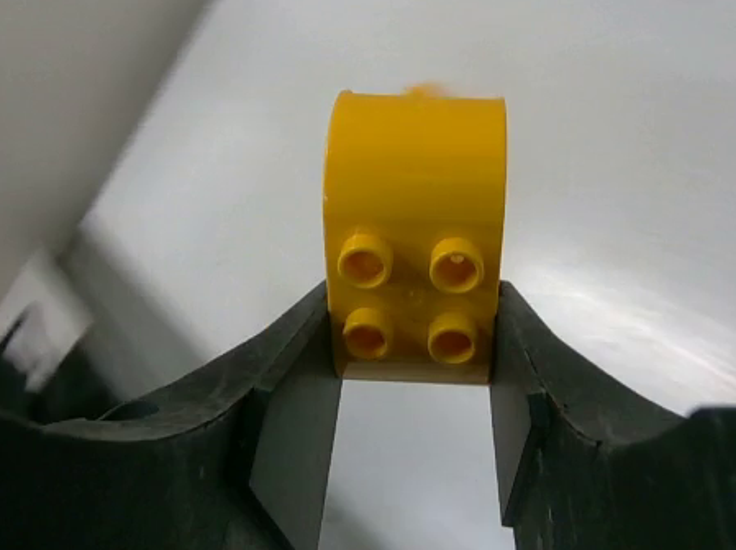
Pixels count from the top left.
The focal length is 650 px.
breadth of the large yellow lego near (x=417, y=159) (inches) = 1.2
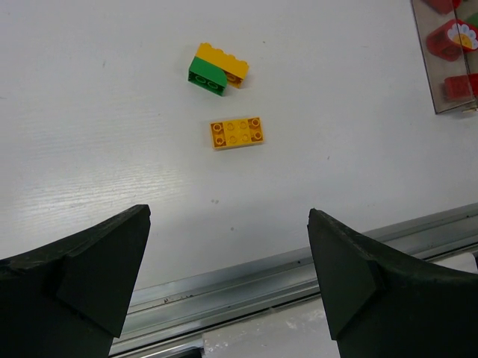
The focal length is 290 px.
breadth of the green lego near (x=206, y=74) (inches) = 1.8
